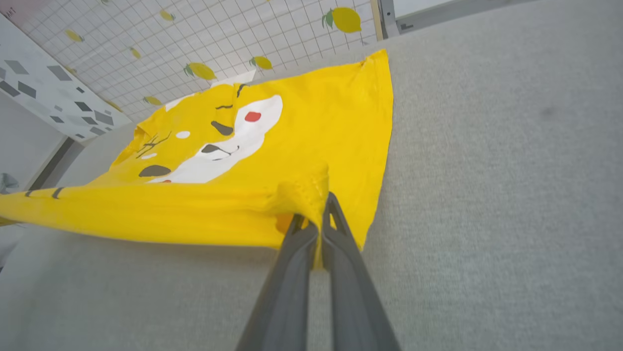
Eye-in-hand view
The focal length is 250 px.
> Can you tell how much farther the camera is from the surface at (143, 95) than from the surface at (154, 305) in cm?
85.2 centimetres
> I want to know how far the surface at (395, 76) is from the camera. Measure in cm.
29.9 centimetres
> Could you work out the distance between the surface at (143, 95) and the surface at (41, 341) in cm?
107.1 centimetres
> depth from camera for the surface at (400, 245)
Measure in cm.
19.1 centimetres
